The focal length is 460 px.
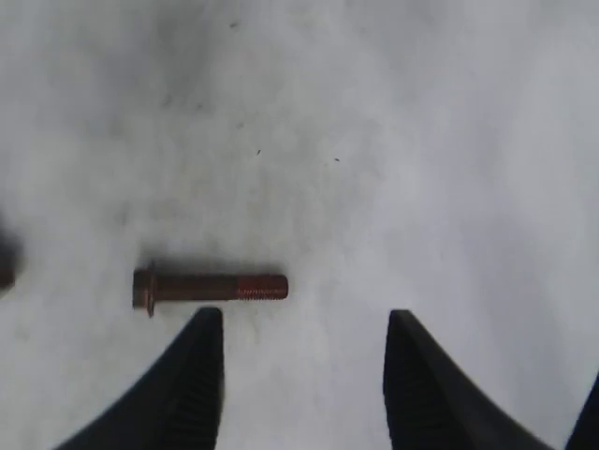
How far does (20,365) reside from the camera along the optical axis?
0.203 metres

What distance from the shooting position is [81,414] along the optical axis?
21.4 centimetres

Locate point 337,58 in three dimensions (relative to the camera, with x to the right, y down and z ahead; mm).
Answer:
(18, -72, 227)

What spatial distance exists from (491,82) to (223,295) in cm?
17.9

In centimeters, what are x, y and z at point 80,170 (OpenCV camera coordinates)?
(-9.4, -1.5, 19.8)

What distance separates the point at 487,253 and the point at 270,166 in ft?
0.444

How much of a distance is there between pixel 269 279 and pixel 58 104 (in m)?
0.119

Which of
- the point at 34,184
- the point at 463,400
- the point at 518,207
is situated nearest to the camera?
the point at 463,400

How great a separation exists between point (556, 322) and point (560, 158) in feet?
0.318

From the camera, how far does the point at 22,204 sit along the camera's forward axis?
19.5 centimetres

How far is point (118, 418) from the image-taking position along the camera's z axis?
0.247 feet

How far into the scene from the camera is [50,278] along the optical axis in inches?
7.93

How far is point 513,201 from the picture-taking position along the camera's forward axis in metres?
0.264

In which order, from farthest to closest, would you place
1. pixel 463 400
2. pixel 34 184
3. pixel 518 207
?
pixel 518 207
pixel 34 184
pixel 463 400

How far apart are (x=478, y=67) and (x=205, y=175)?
0.155m

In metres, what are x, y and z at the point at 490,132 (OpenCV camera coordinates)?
(0.104, -0.040, 0.254)

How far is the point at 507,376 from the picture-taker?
27.5cm

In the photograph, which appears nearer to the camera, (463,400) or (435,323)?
(463,400)

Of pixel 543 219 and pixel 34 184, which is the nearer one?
pixel 34 184

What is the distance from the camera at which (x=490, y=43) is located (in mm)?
249

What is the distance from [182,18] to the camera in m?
0.204

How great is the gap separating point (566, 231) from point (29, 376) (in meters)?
0.291

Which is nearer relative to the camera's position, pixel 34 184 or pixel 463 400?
pixel 463 400
